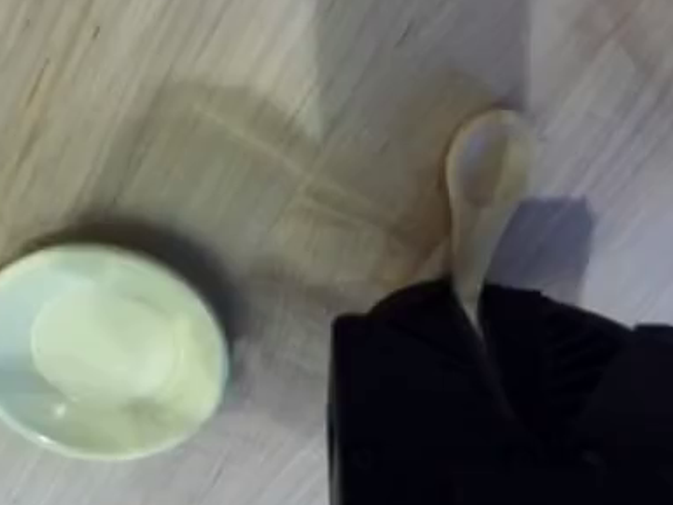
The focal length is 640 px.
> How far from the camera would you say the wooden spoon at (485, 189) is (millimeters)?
Roughly 192 millimetres.
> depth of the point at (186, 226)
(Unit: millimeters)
Around 193 millimetres.
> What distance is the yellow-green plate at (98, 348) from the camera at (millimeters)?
The camera is 204 millimetres from the yellow-green plate at (98, 348).
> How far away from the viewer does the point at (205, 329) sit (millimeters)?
Approximately 199 millimetres.
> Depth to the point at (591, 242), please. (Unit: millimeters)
Somewhere near 208 millimetres.
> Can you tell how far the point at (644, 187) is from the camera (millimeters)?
202 millimetres from the camera.
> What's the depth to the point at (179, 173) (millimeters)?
It's about 186 millimetres away.
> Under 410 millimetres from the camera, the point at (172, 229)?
yes
